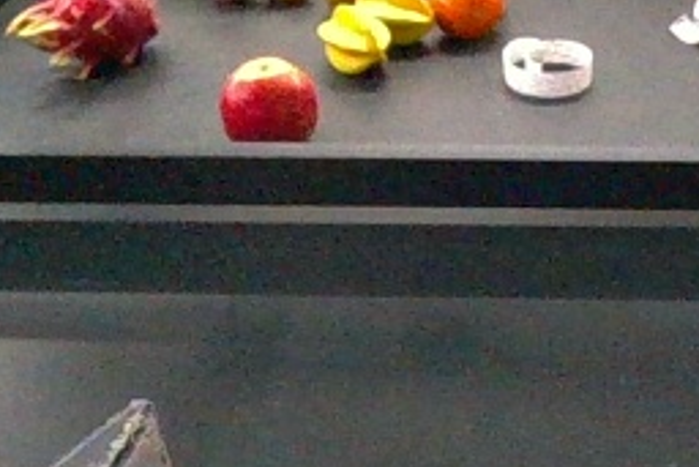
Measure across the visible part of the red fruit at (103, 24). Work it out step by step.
True size ~ 13.1 cm
Edge pixels: (33, 44), (154, 10)
Size in pixels = sqrt((154 - 33)**2 + (44 - 10)**2) = 126 px
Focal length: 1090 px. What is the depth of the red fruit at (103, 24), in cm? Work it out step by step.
Distance = focal length * true size / size in pixels = 1090 * 13.1 / 126 = 113.3 cm
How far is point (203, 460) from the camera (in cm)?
70.3
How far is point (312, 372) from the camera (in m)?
0.775
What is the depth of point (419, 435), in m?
0.722
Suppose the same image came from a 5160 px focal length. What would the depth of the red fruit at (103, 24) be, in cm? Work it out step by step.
Distance = focal length * true size / size in pixels = 5160 * 13.1 / 126 = 536.5 cm
